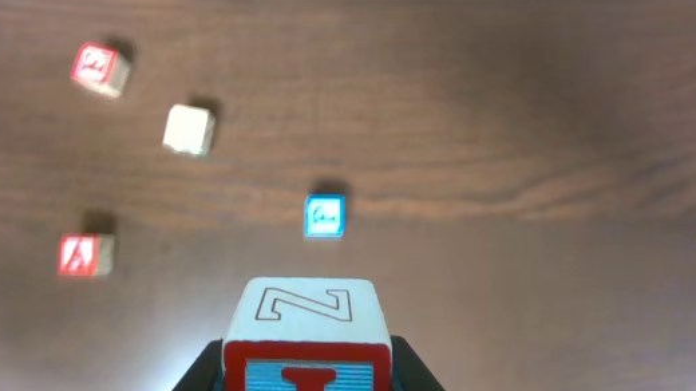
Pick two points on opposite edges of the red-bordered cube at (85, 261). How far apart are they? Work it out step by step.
Physical size ≈ 3.3 cm
Edge pixels: (85, 235), (85, 276)
Size in pixels = 276 - 235 = 41 px
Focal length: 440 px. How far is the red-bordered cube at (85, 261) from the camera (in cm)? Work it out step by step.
Depth = focal length · physical size / size in pixels = 440 · 3.3 / 41 = 35.4 cm
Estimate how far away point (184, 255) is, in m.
0.375
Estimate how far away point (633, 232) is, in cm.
36.7
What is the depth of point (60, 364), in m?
0.371
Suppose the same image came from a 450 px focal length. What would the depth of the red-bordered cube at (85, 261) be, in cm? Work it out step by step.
Depth = focal length · physical size / size in pixels = 450 · 3.3 / 41 = 36.2 cm
